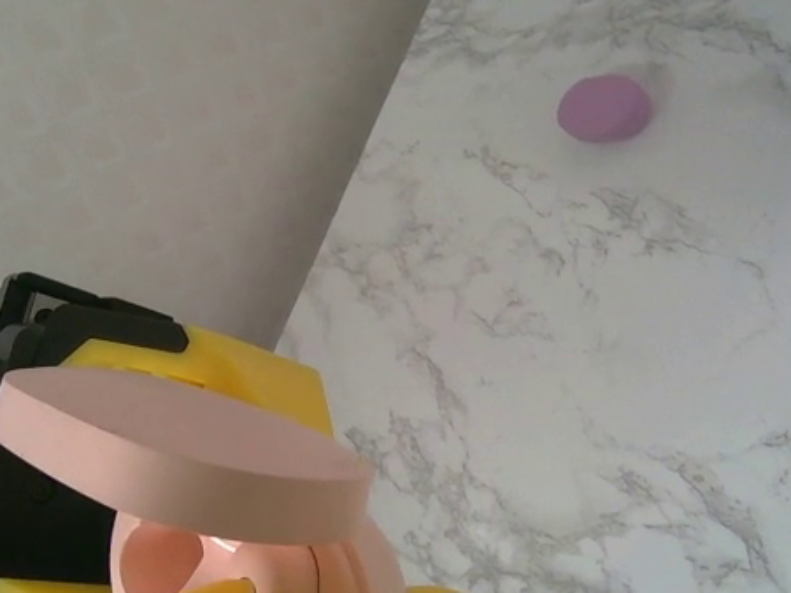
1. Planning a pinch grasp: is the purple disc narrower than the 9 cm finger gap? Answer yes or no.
Yes.
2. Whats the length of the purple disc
~6.1 cm.
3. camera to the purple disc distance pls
~45.3 cm.
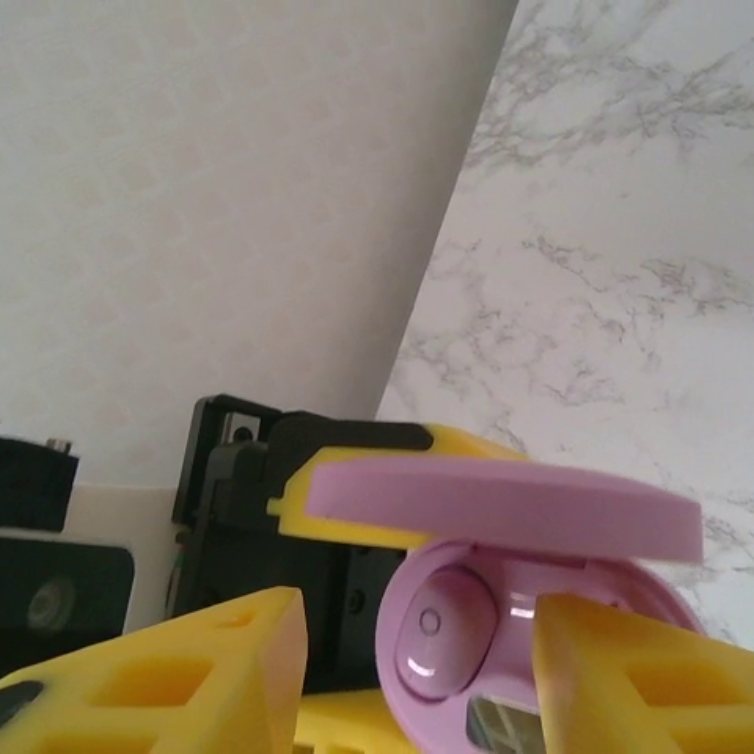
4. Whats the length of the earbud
~2.3 cm.
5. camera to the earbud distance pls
~10.7 cm.
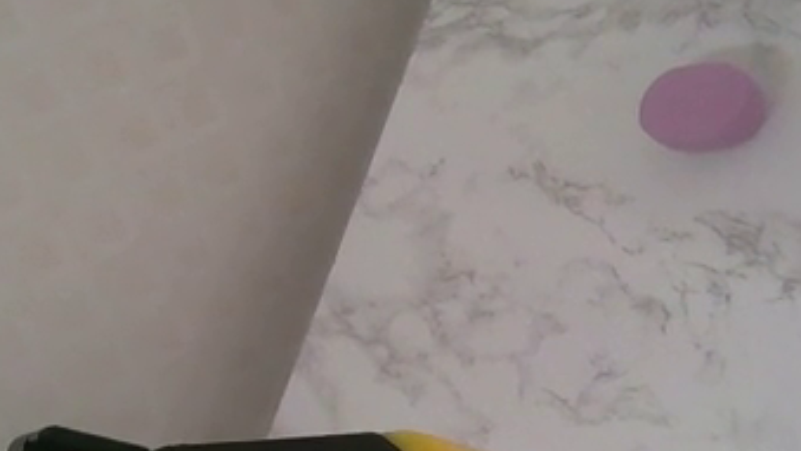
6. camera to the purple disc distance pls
~45.5 cm.
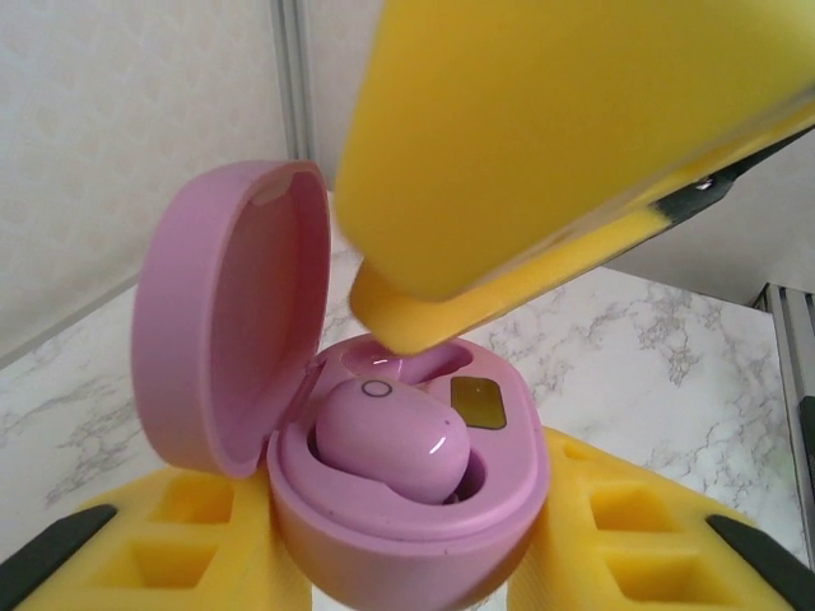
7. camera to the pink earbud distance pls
~6.1 cm.
